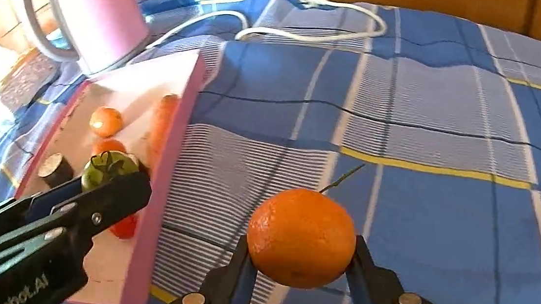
how wide the orange at 300,235 is (m)? Just the number. -> 0.038
How far does the bedspread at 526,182 lie from the point of view of this shot (m)? Just the number. -> 0.192
Can you tell me which is farther away, the red tomato at 123,230 or the orange at 300,235? -> red tomato
The green fruit and the tray: which of them is farther from the lens? -> tray
